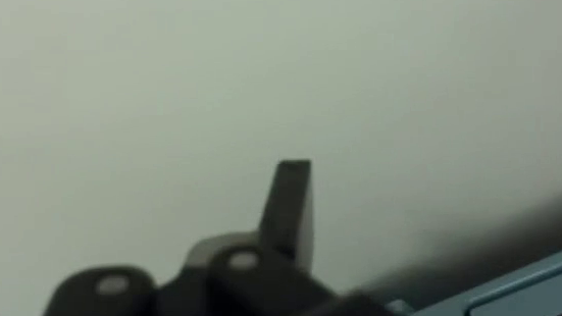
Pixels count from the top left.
How far away from the viewer does the point at column 537, row 255 sit? Report lengths in cm. No need to be exact. -> 36
Distance of the point at column 61, row 138 from the lens? Report lengths in cm. No need to be exact. -> 32
How far off is the point at column 108, row 18 from whoever took this picture? Report lengths in cm. No need to be exact. -> 27
What depth would a depth sensor at the camera report for the point at column 57, row 113? Report lengths in cm. No need to be exact. -> 31
Distance of the point at column 267, row 133 from the lens? Report lengths in cm. No need to be exact. -> 31
Find the depth of the point at column 188, row 183. Report lengths in cm. No need to be exact. -> 33
